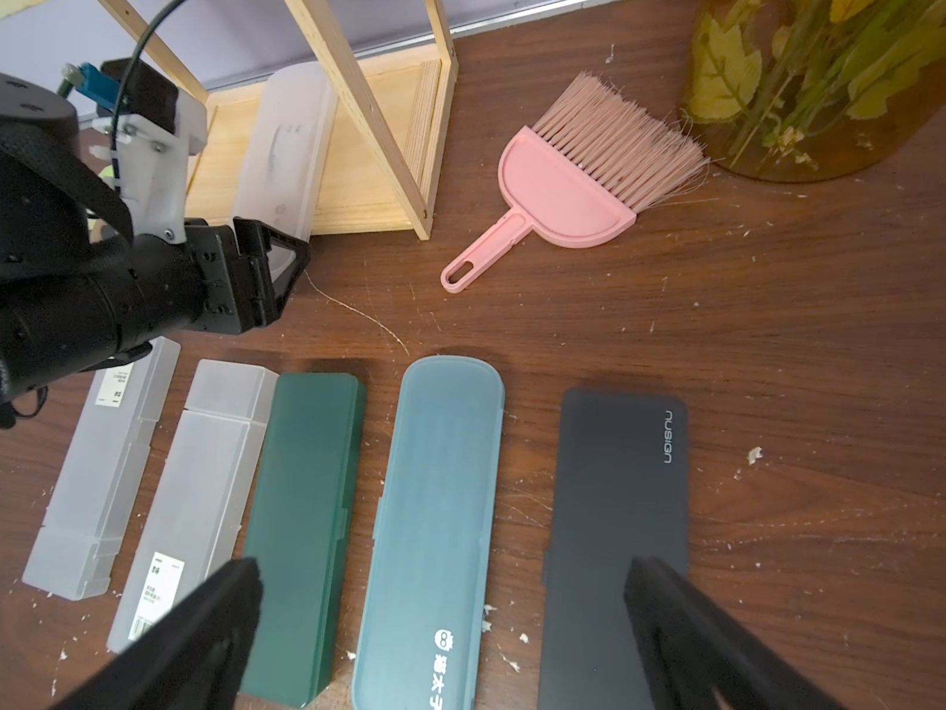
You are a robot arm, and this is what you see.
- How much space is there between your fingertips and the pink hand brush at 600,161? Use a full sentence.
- Distance from the claw tips to the pink hand brush at 600,161 is estimated at 32.0 centimeters.
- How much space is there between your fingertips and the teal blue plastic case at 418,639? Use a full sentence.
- Distance from the claw tips to the teal blue plastic case at 418,639 is estimated at 18.0 centimeters.
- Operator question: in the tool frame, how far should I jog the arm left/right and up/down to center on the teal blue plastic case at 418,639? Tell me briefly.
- Move 0.4 centimeters left and 16.1 centimeters down.
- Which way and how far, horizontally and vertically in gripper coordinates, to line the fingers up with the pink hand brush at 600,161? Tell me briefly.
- Move 13.5 centimeters right and 7.6 centimeters up.
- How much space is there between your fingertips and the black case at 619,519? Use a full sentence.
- Distance from the claw tips to the black case at 619,519 is estimated at 16.9 centimeters.
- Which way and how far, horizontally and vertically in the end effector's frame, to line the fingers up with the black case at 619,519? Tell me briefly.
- The gripper should go 10.8 centimeters right and 8.6 centimeters down.
